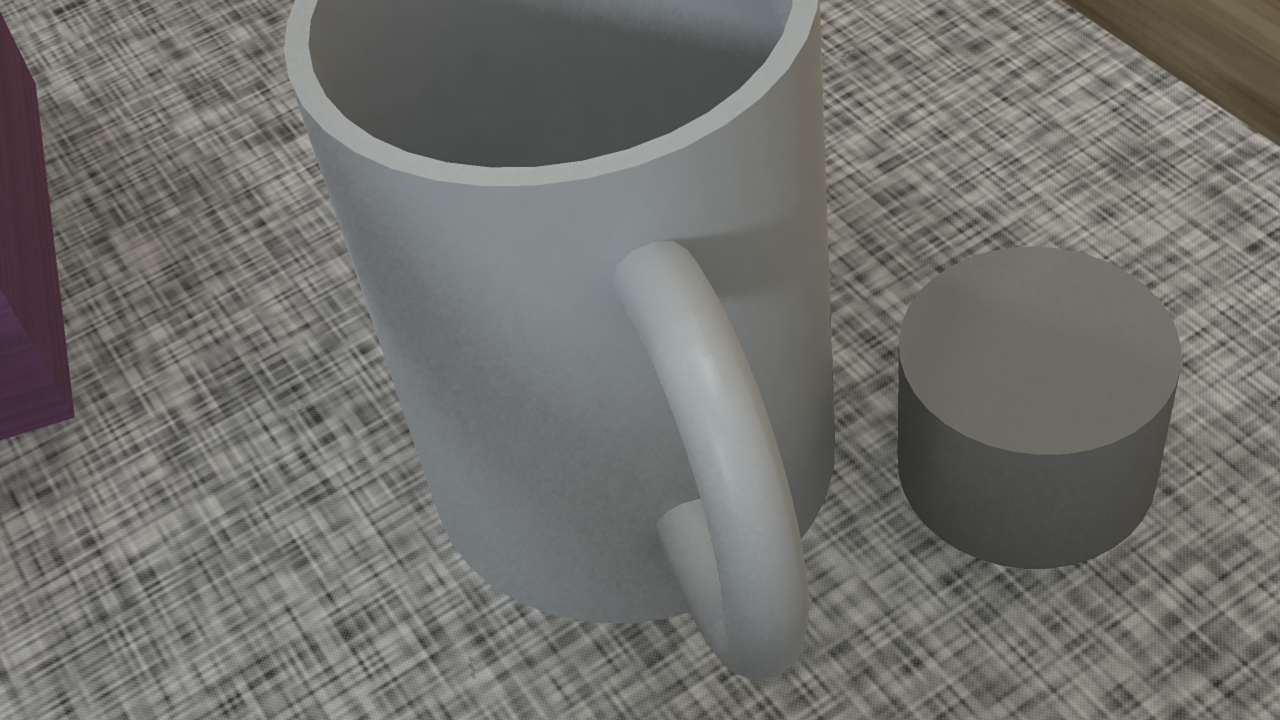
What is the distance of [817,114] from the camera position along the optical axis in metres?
0.208

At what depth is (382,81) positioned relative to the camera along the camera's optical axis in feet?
0.759

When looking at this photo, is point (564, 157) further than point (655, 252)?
Yes

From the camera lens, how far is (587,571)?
0.242 m

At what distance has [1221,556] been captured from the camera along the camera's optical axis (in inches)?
9.76

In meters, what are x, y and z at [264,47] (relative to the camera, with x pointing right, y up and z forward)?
(-0.079, 0.066, 0.353)

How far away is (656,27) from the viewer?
243mm

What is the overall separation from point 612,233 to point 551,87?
6.9 centimetres

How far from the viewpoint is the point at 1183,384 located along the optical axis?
0.269m

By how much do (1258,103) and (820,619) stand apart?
524mm

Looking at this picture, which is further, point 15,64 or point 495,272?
point 15,64

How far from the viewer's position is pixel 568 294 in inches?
7.76

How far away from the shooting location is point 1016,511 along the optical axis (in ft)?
0.787

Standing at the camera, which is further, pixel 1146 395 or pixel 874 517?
pixel 874 517

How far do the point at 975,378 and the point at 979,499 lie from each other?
18 mm

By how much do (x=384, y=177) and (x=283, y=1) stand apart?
18.8 cm

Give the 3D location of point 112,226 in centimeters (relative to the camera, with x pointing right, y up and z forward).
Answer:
(-10.1, 2.6, 32.2)
